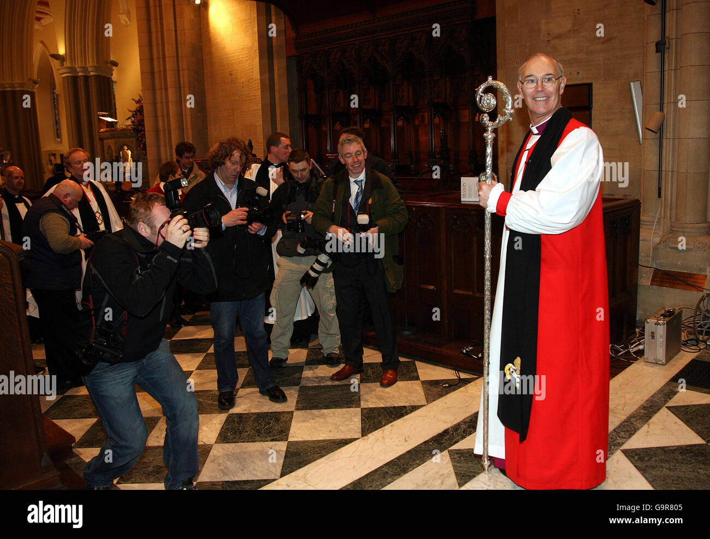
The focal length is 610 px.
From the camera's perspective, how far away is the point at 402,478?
107 inches

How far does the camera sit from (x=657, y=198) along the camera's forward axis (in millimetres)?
4965

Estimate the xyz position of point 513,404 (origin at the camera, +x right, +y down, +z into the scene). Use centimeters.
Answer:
(62, 53, 239)

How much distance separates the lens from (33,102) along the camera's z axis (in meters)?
16.3

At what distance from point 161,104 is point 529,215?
341 inches

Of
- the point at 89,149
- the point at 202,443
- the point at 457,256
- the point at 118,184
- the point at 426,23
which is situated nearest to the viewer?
the point at 202,443

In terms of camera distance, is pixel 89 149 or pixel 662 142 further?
pixel 89 149

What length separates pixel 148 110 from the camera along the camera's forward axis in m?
9.73

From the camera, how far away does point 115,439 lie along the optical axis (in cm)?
255

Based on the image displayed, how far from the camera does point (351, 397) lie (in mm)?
3975

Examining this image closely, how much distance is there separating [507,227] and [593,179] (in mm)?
440

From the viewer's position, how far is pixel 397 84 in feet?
25.5

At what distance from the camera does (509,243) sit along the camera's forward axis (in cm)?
246

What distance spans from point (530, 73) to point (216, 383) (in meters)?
3.03

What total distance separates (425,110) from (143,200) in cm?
563

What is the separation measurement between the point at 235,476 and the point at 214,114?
771 cm

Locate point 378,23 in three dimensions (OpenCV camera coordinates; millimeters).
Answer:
(293, -3038, 7578)

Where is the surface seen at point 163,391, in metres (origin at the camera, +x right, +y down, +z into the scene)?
(-0.82, 0.52, 2.62)

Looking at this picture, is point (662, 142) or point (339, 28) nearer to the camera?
point (662, 142)

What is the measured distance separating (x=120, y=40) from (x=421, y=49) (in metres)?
13.3

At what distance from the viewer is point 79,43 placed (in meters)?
14.5
